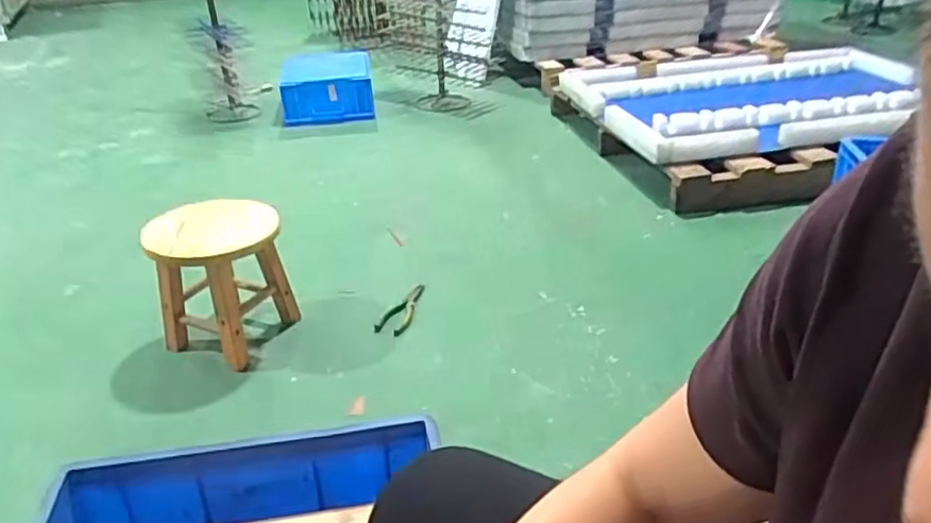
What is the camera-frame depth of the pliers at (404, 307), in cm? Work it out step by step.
Edge pixels: (374, 331), (425, 286)
Physical span parallel to the image plane ≈ 15.6 cm
Span in the image = √((425 - 374)² + (331 - 286)²) = 68 px
Focal length ≈ 710 px
Distance from the camera = focal length × physical span / span in the image = 710 × 15.6 / 68 = 162.9 cm
